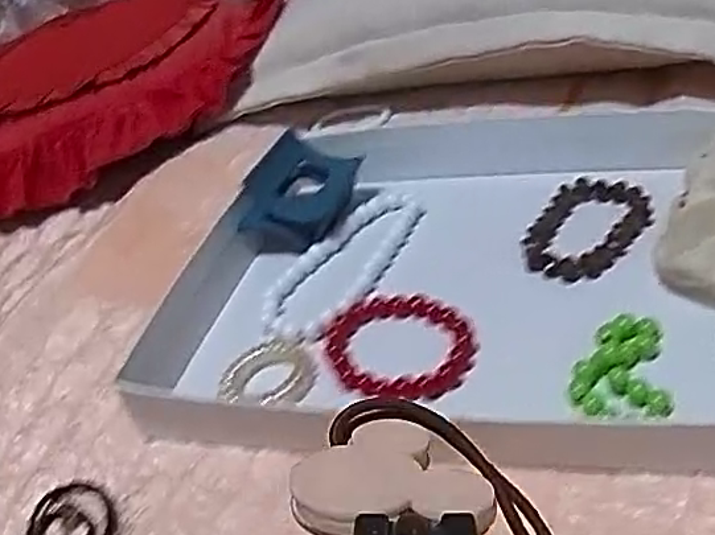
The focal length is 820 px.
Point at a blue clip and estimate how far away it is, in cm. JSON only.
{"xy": [287, 214], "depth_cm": 41.6}
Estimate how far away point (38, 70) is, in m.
0.58
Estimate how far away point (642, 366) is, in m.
0.31
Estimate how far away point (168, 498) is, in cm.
32.2
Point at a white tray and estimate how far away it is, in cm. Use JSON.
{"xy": [485, 178], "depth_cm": 45.2}
